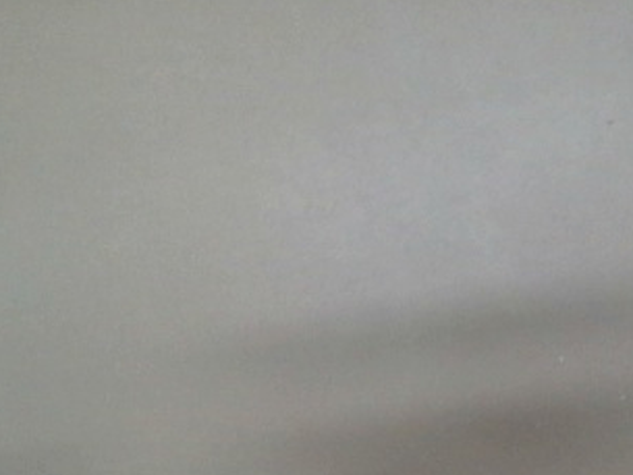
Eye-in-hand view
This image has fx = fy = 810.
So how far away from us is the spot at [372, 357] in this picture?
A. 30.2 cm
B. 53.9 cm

B.

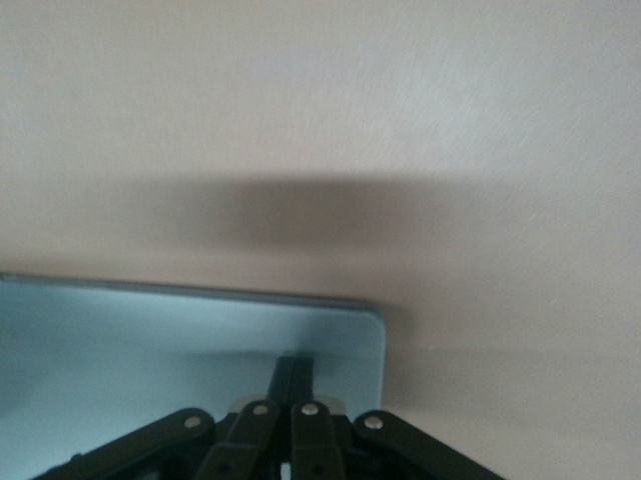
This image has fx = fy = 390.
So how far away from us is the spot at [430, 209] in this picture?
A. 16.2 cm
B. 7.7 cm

A.

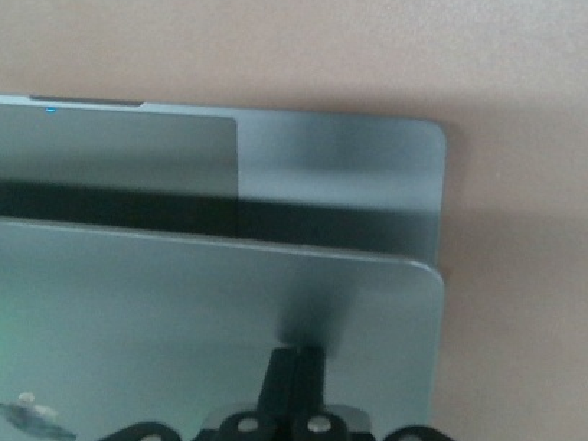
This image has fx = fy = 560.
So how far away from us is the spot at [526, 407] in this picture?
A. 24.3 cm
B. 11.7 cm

A.

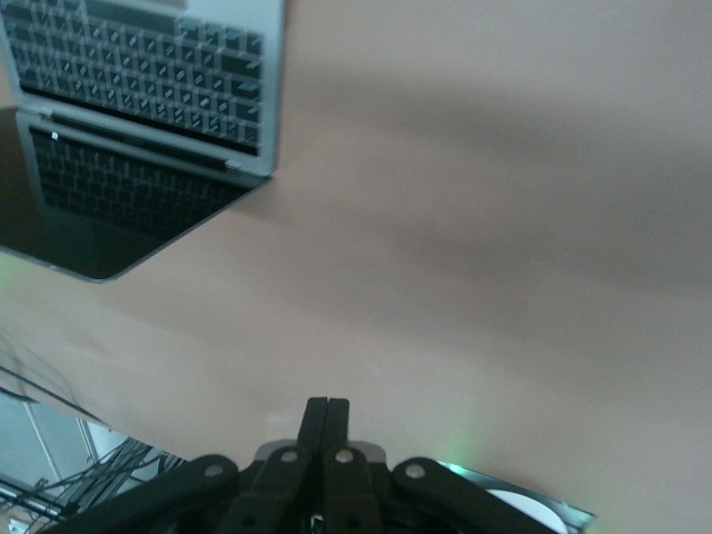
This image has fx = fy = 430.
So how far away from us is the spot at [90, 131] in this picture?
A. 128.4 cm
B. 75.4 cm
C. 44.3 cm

C.

